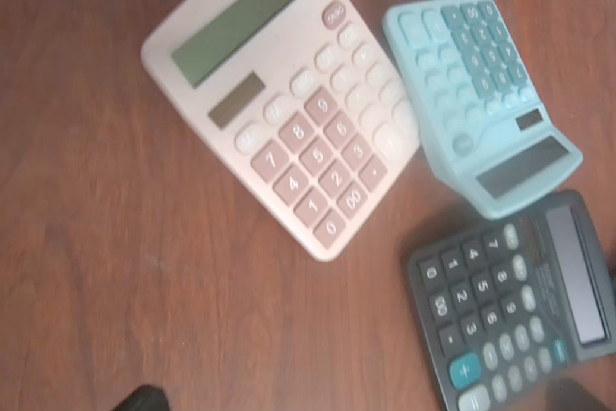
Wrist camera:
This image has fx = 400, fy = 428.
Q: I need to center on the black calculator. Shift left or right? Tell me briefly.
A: Right for the black calculator.
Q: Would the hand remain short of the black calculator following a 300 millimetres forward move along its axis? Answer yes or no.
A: no
